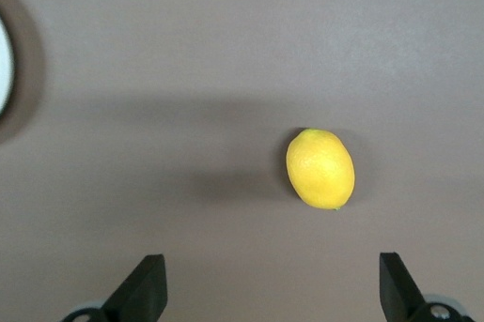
Planning a pinch grasp on the lemon: how wide is it?
A. 3.9 centimeters
B. 6.6 centimeters
C. 11.0 centimeters
D. 18.5 centimeters
B
Find the depth of the lemon.
A. 3.4 centimeters
B. 33.5 centimeters
C. 7.2 centimeters
D. 15.6 centimeters
B
